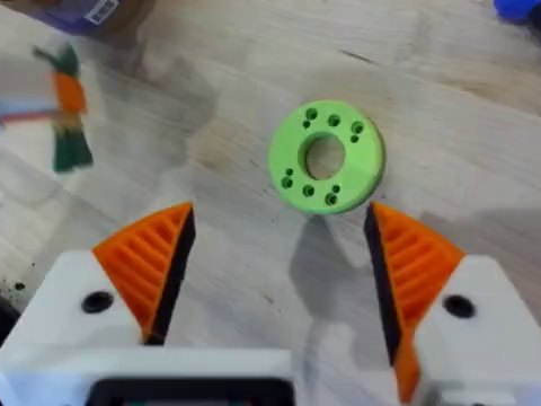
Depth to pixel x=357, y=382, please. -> About 31.8 centimetres from the camera.
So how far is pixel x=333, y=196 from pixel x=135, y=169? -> The distance is about 20.5 centimetres.
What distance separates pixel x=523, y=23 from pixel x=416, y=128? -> About 10.0 centimetres, straight-line.
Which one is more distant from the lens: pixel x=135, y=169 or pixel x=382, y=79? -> Pixel x=135, y=169 lies farther out.
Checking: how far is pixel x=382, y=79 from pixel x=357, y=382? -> The distance is about 23.6 centimetres.
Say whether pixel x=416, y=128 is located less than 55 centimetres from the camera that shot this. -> Yes
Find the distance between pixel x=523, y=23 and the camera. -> About 28.9 centimetres from the camera.
